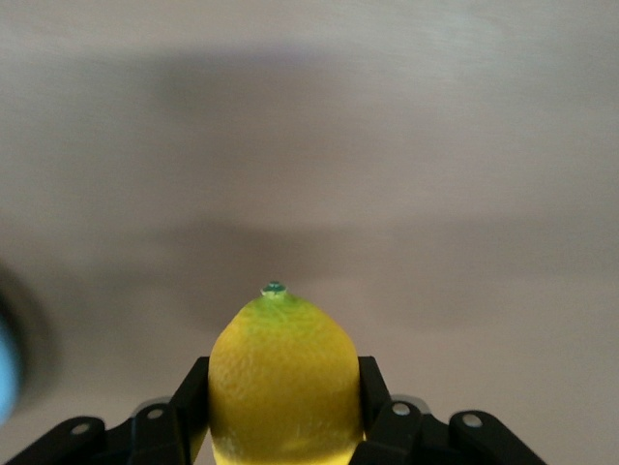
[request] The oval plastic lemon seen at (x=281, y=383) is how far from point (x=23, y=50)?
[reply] Roughly 8.9 inches
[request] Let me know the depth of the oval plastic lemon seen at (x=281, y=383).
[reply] Roughly 4.8 inches
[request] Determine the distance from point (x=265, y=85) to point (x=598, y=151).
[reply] Roughly 7.7 inches
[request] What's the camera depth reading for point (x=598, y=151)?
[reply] Roughly 8.5 inches
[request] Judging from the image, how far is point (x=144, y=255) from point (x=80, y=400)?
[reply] Roughly 6.5 inches
